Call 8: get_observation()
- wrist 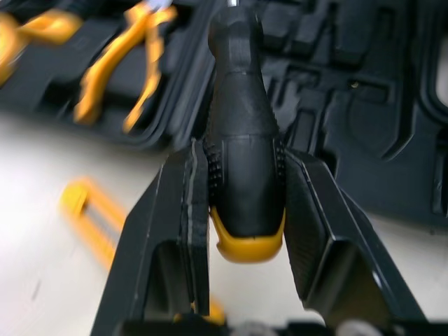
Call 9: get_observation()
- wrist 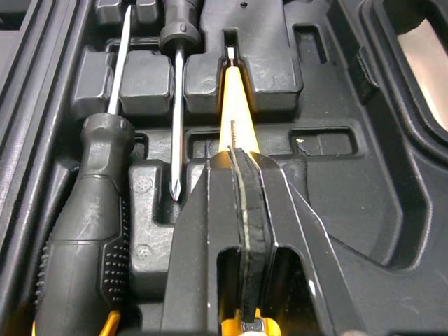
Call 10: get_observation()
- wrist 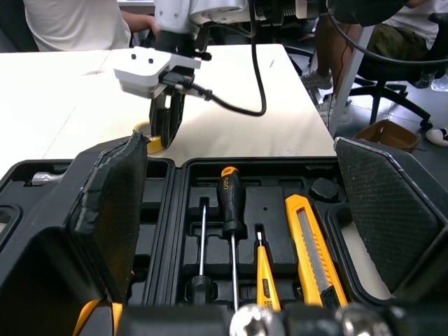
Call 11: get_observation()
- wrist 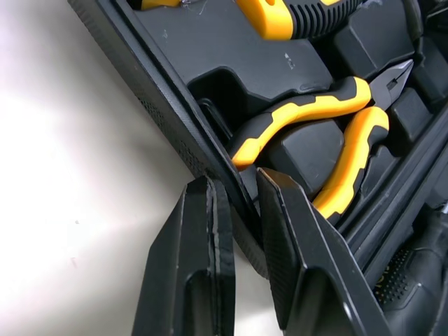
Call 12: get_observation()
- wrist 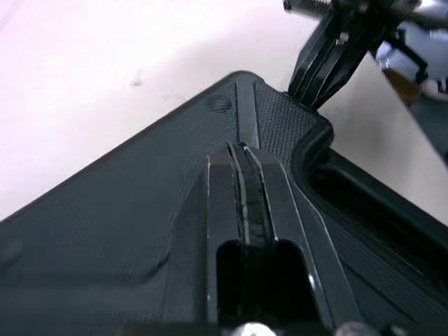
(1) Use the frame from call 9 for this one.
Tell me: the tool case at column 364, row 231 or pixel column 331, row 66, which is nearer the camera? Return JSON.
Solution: {"estimate": "tool case at column 364, row 231"}
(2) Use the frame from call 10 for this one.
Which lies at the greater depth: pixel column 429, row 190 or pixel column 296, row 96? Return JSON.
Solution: {"estimate": "pixel column 296, row 96"}
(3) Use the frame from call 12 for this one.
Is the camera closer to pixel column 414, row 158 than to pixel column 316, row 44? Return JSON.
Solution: {"estimate": false}
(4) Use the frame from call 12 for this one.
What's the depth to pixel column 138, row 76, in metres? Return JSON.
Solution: {"estimate_m": 0.300}
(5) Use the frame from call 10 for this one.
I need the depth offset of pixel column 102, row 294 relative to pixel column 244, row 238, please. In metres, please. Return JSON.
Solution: {"estimate_m": -0.198}
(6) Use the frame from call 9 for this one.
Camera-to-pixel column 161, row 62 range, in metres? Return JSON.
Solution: {"estimate_m": 0.121}
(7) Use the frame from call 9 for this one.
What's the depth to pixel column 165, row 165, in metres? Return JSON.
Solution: {"estimate_m": 0.103}
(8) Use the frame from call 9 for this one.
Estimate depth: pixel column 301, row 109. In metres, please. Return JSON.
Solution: {"estimate_m": 0.124}
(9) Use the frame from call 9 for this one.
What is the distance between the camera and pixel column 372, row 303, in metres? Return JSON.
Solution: {"estimate_m": 0.079}
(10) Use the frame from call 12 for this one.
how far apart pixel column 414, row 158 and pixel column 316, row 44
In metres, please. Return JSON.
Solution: {"estimate_m": 0.138}
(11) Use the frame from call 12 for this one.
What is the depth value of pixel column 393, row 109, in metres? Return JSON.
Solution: {"estimate_m": 0.272}
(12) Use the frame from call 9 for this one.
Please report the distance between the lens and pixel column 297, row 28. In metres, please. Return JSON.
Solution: {"estimate_m": 0.148}
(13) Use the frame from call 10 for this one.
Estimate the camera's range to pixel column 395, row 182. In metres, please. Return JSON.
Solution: {"estimate_m": 0.067}
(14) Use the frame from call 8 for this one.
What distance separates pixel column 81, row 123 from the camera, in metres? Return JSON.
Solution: {"estimate_m": 0.190}
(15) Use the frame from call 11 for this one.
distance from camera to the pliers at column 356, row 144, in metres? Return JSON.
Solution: {"estimate_m": 0.128}
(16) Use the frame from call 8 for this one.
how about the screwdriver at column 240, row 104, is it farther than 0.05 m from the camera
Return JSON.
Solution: {"estimate": true}
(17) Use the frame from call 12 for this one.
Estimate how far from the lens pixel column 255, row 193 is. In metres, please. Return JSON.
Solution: {"estimate_m": 0.067}
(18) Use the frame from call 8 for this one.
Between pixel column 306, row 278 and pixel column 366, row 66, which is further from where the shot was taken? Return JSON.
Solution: {"estimate": "pixel column 366, row 66"}
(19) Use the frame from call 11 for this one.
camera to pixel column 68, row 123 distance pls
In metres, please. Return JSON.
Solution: {"estimate_m": 0.106}
